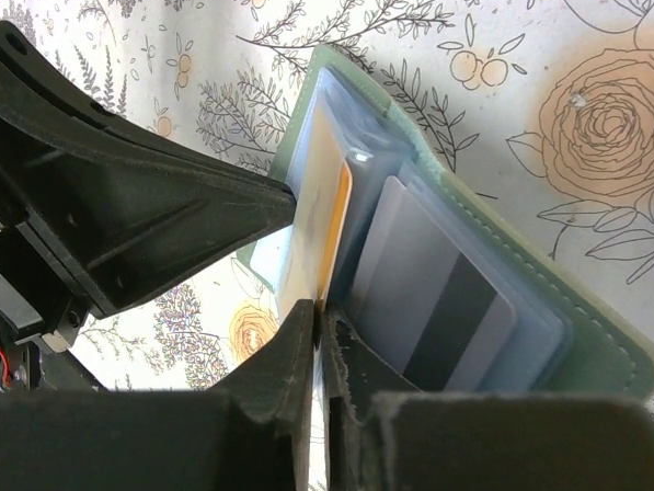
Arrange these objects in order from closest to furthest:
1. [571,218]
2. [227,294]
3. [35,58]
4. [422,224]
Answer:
[422,224] → [571,218] → [35,58] → [227,294]

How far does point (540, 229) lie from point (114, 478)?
13.9cm

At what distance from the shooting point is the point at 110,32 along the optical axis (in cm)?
28.1

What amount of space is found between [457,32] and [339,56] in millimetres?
45

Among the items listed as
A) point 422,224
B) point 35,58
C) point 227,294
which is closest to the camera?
point 422,224

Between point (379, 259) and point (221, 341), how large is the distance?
5.85 inches

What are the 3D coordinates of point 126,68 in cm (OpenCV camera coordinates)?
(-11.7, -10.3, 27.4)

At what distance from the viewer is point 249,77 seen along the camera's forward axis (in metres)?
0.212

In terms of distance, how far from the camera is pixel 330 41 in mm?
183

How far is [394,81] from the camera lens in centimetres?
16.8

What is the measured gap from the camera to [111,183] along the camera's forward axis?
164 mm

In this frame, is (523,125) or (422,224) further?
(523,125)

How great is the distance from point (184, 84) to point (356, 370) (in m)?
0.203

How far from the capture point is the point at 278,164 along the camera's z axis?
0.207 metres

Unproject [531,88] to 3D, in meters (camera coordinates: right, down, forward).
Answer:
(0.060, -0.046, 0.140)

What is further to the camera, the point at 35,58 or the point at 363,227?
the point at 35,58

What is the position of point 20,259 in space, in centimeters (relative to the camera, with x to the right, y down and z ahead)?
(-10.2, 0.5, 15.6)

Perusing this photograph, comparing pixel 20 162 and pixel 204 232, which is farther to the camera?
pixel 204 232

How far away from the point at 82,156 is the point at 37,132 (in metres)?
0.014

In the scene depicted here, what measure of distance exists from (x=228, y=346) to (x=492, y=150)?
162 mm

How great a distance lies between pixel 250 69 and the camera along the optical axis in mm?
212

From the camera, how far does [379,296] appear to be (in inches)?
4.86

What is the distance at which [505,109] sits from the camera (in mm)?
146
